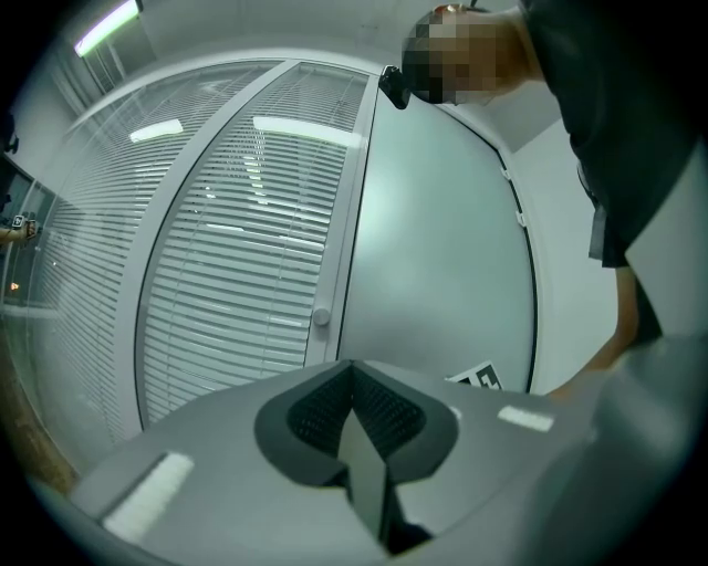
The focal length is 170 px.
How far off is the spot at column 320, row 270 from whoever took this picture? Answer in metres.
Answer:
The depth is 0.306 metres.
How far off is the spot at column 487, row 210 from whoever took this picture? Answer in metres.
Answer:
The depth is 0.493 metres.
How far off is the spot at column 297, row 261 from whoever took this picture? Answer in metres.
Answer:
The depth is 0.299 metres.
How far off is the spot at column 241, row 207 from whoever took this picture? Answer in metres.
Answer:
The depth is 0.285 metres.
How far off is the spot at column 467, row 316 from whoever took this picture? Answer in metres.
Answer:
The depth is 0.391 metres.
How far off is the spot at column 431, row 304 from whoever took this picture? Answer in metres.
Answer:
The depth is 0.368 metres.
